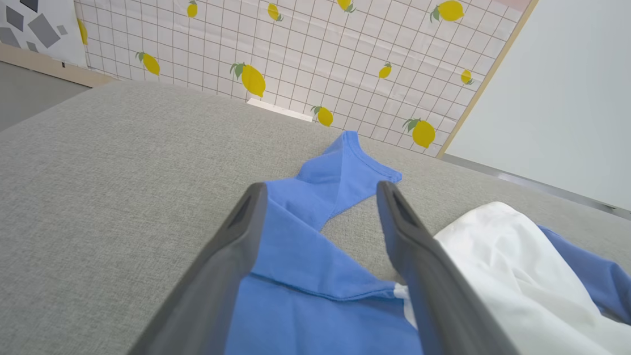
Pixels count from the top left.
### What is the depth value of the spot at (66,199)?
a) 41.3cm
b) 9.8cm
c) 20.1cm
c)

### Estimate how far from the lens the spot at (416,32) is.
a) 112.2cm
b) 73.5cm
b)

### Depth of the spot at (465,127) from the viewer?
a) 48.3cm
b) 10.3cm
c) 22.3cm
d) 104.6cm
d)

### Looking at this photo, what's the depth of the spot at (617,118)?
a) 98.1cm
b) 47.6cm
a)

